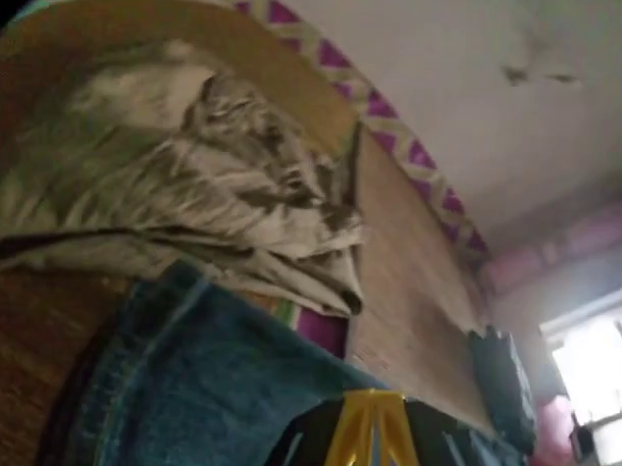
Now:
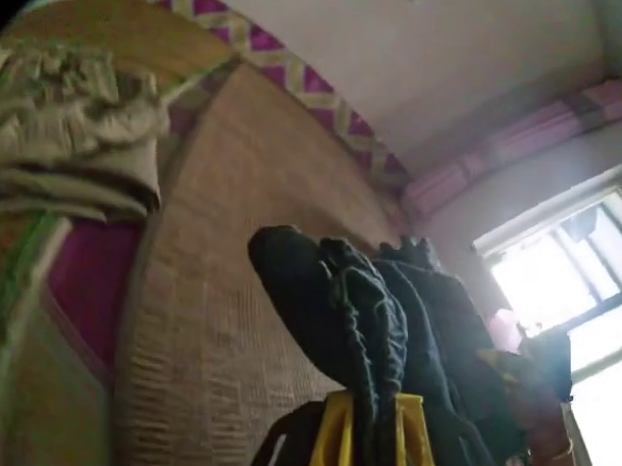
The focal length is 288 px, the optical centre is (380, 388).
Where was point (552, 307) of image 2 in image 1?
[605, 397]
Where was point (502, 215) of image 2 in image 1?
[570, 303]
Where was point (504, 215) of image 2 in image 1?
[572, 303]
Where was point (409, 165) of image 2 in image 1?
[490, 243]
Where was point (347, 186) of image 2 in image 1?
[445, 269]
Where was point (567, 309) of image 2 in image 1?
[621, 400]
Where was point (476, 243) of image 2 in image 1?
[543, 326]
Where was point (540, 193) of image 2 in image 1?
[608, 285]
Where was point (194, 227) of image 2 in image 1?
[371, 327]
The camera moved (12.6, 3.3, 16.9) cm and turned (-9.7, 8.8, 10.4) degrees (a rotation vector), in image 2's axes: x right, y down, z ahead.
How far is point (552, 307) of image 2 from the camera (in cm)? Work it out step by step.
Match in image 1: (605, 397)
Lens distortion: too large to triangulate
Depth by eye ≈ 174.1 cm
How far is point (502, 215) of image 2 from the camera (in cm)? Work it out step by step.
Match in image 1: (570, 303)
Lens distortion: too large to triangulate
Depth by eye ≈ 166.3 cm
